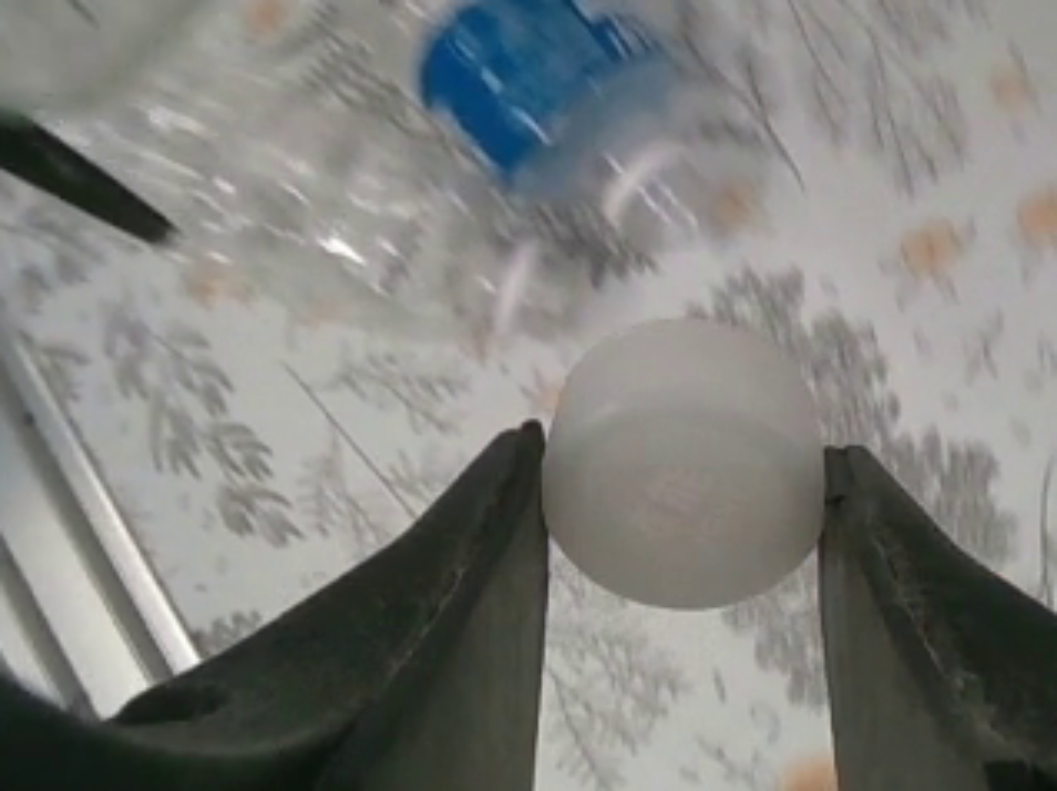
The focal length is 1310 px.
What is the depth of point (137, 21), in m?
0.148
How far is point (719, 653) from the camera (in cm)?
38.4
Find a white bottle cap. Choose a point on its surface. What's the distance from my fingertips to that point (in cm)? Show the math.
Where the fingertips would meet: pixel (689, 469), depth ≈ 14.9 cm
White bottle cap: pixel (686, 460), depth ≈ 14.0 cm
Ahead = object depth - fingertip depth = 14.0 - 14.9 = -0.9 cm
Right of the fingertips ≈ 0.0 cm
Down from the fingertips ≈ -0.2 cm
Straight-line distance = sqrt(ahead^2 + right^2 + down^2) = sqrt((-0.9)^2 + 0.0^2 + (-0.2)^2) = 0.9 cm
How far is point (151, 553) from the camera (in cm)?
42.4
